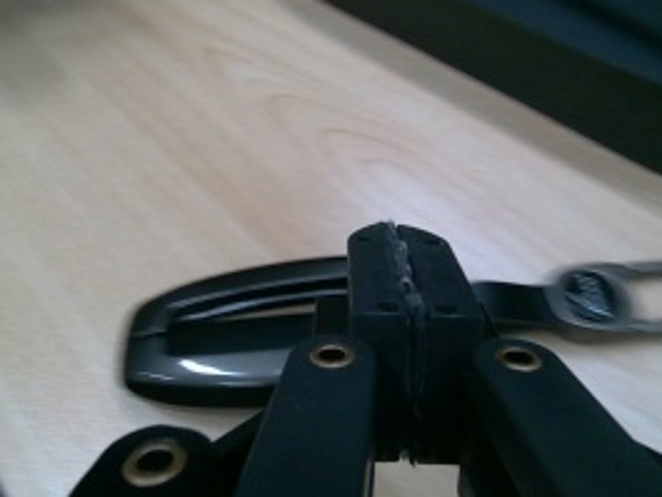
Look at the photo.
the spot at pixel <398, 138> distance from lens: 18.8 centimeters.
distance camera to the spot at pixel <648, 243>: 15.4 centimeters.
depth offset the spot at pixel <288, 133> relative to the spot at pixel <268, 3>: -5.0 centimeters.
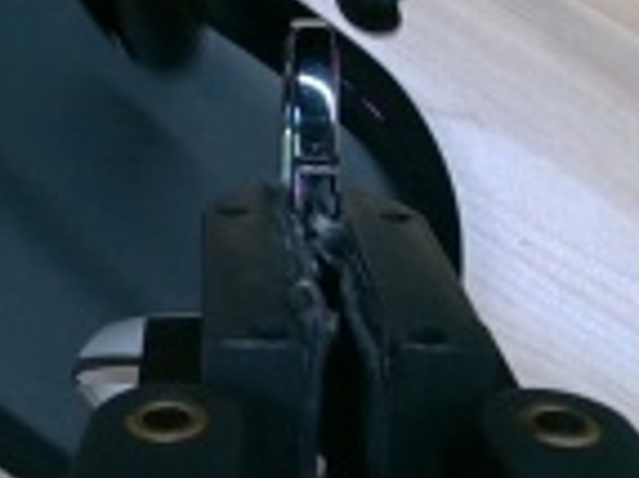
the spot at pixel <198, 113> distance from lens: 30.1 centimeters.
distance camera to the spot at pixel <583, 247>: 31.1 centimeters.
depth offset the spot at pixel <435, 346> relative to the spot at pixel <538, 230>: -23.1 centimeters.
